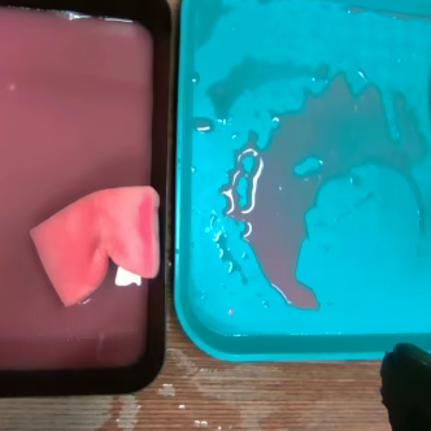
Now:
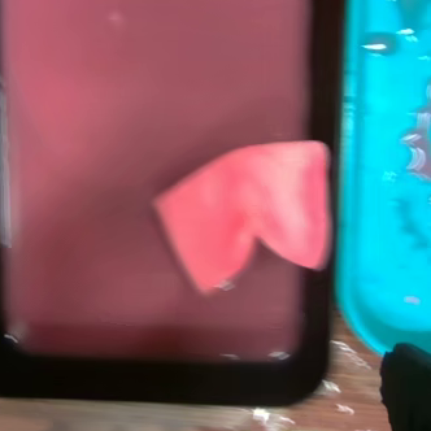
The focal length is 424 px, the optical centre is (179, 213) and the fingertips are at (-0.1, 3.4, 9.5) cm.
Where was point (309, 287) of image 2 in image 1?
[149, 300]
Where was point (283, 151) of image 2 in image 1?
[127, 193]
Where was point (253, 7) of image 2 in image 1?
[112, 89]
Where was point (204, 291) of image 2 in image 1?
[68, 303]
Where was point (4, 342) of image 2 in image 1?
out of view
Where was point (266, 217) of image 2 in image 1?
[114, 241]
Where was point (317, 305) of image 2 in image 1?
[155, 315]
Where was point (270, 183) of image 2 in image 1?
[117, 215]
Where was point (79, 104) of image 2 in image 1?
out of view
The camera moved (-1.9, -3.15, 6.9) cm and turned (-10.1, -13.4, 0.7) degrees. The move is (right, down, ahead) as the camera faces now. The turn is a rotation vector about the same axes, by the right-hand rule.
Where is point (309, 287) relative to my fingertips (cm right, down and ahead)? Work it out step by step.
Match in image 1: (149, 300)
Lens distortion: small
With the camera's turn undone = (149, 300) rotated by (10.1, 13.4, -0.7) degrees = (249, 224)
Disparity in y = 224 − 287 = -63 px
Pixels from centre = 224 − 213 = 11 px
Depth = (focal length × move down − pixels from centre × move ahead) ÷ disparity = (424 × (-3.15) − 11 × 6.9) ÷ (-63) = (-1335.6 − 75.9) ÷ (-63) = -1411.5 ÷ (-63) = 22.4 cm
Right of the camera = (x − centre x) × depth ÷ focal length = (309 − 179) × 22.4 ÷ 424 = 6.9 cm
Down from the camera = (y − centre y) × depth ÷ focal length = (287 − 213) × 22.4 ÷ 424 = 3.9 cm
From the fingertips = (right, down, depth) − fingertips = (6.9, 3.9, 22.4) − (-0.1, 3.4, 9.5) = (7.0, 0.5, 12.9) cm
Would the fingertips close on that exact spot? no
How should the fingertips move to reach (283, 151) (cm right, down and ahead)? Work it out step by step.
Match in image 1: (127, 193)
Lens distortion: small
With the camera's turn undone = (127, 193) rotated by (10.1, 13.4, -0.7) degrees = (226, 116)
Disparity in x = 226 − 283 = -57 px
Pixels from centre = 226 − 179 = 47 px
Depth = (focal length × move right − pixels from centre × move ahead) ÷ disparity = (424 × (-1.9) − 47 × 6.9) ÷ (-57) = (-805.6 − 324.3) ÷ (-57) = -1129.9 ÷ (-57) = 19.8 cm
Right of the camera = (x − centre x) × depth ÷ focal length = (283 − 179) × 19.8 ÷ 424 = 4.9 cm
Down from the camera = (y − centre y) × depth ÷ focal length = (151 − 213) × 19.8 ÷ 424 = -2.9 cm
From the fingertips = (right, down, depth) − fingertips = (4.9, -2.9, 19.8) − (-0.1, 3.4, 9.5) = (5.0, -6.3, 10.3) cm
Would the fingertips close on that exact spot? no
